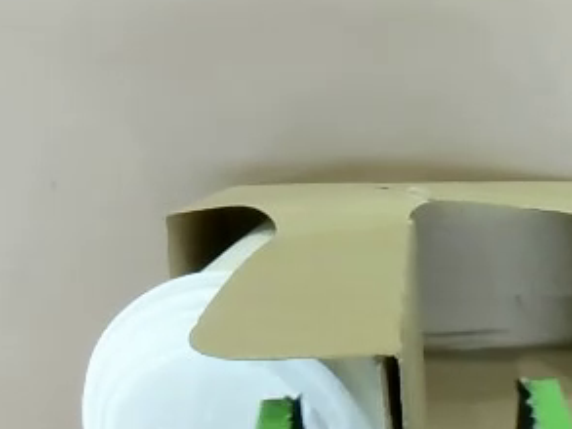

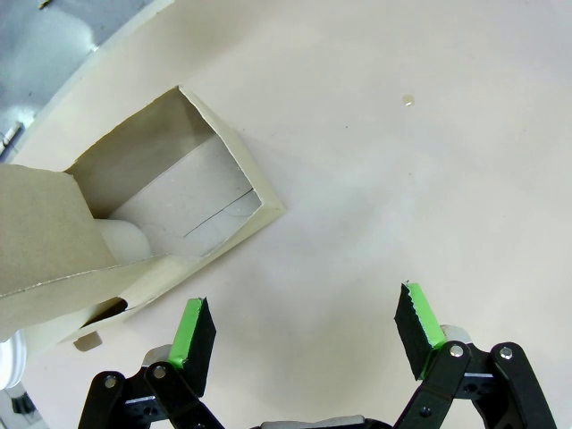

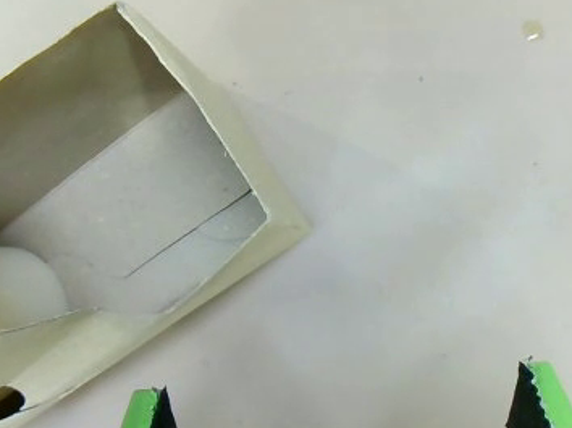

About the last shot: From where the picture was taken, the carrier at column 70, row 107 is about 209 mm away.
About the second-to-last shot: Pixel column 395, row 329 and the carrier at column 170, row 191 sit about 205 mm from each other.
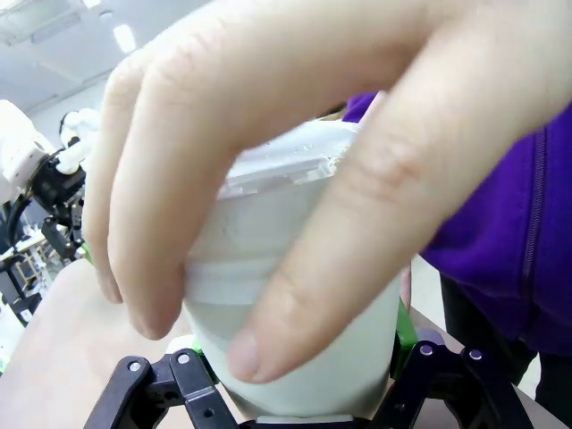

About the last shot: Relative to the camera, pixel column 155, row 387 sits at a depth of 88 mm.
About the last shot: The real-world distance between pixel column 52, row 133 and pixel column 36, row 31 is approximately 3620 mm.
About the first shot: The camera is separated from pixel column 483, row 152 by 319 mm.
